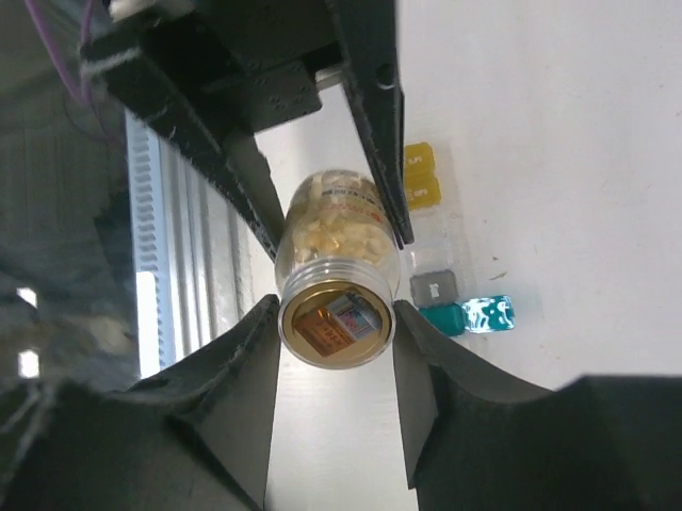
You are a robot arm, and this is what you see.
Left or right: where is the grey box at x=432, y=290 relative to the jaws?
right

What distance is the grey box from the camera at? Use m.
0.358

